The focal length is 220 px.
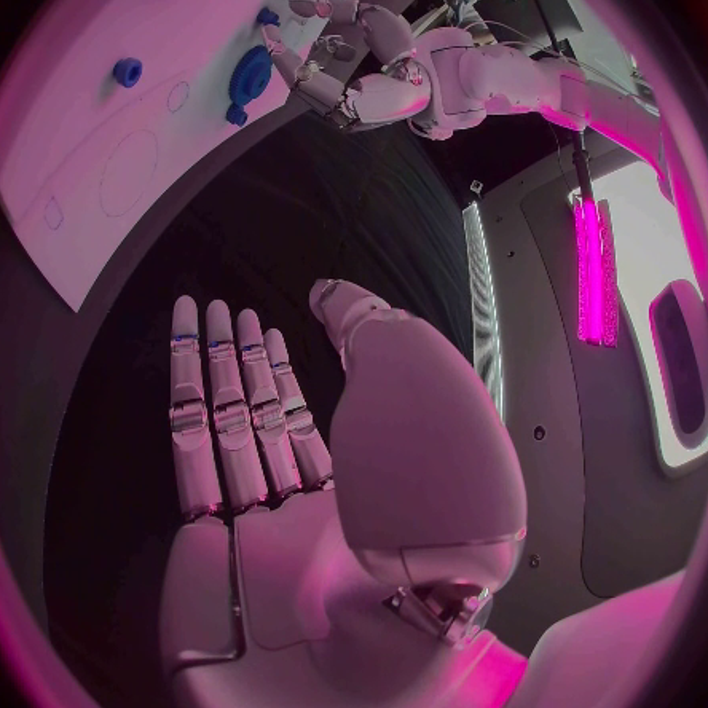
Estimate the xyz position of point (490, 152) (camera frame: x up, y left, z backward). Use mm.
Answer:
(2034, -1729, -1944)

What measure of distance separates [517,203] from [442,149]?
40.77 inches

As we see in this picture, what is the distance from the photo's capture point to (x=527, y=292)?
1.572 meters

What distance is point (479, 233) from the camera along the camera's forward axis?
7.499ft

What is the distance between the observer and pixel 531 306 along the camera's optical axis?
4.920ft

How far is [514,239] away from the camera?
71.67 inches

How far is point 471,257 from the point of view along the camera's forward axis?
2.286m

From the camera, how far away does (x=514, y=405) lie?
4.586 ft

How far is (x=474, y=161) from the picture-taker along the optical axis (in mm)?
2103

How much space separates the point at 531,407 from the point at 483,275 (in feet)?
4.185

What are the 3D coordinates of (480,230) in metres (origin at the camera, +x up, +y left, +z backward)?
(1.248, -1.598, -2.274)

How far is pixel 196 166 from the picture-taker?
185 mm

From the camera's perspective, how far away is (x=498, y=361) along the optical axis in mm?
1641

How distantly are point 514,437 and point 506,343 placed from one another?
0.681 m

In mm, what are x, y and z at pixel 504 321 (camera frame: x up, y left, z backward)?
(250, -1394, -1701)
